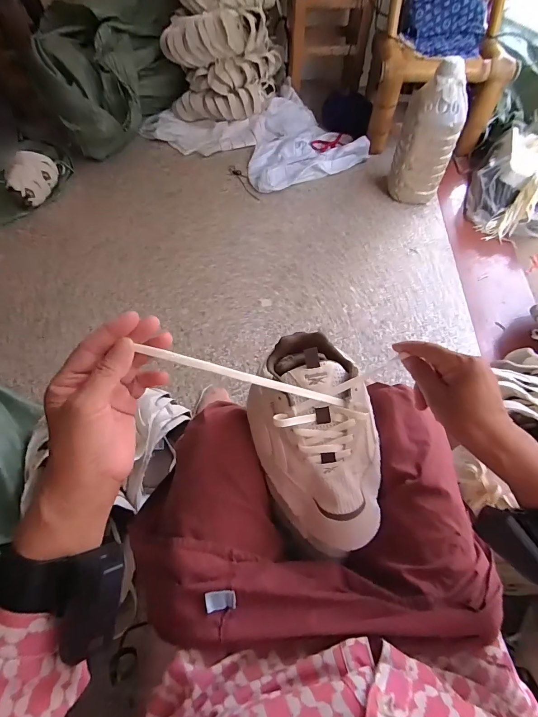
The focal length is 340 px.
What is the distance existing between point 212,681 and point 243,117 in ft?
6.139

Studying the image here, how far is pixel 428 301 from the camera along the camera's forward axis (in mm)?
1087

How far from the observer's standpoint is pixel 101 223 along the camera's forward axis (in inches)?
49.32

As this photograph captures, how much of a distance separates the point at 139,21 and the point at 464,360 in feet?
6.706

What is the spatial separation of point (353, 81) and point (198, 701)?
6.888ft

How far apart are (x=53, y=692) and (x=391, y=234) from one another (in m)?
1.352

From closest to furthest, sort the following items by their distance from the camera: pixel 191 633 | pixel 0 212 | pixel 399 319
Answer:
1. pixel 191 633
2. pixel 399 319
3. pixel 0 212

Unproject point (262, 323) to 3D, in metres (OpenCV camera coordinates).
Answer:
(-0.019, -0.107, 1.038)

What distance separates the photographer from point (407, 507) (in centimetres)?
37.6

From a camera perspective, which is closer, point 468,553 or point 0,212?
point 468,553

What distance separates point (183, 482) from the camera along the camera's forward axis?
1.305 ft

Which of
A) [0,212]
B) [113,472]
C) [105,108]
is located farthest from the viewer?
[105,108]

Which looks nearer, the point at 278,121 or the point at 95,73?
the point at 95,73

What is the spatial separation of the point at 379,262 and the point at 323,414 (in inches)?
37.05

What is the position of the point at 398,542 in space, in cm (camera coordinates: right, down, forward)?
(14.3, 20.4, 37.4)

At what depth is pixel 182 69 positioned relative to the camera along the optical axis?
4.959 feet

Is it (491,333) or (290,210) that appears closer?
(491,333)

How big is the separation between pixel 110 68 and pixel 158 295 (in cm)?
92.1

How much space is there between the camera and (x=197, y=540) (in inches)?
14.13

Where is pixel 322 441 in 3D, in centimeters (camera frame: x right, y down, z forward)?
(5.7, 8.9, 36.4)

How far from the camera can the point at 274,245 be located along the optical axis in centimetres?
119.1

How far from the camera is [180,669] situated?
30.7cm

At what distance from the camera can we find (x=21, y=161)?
121.7 cm
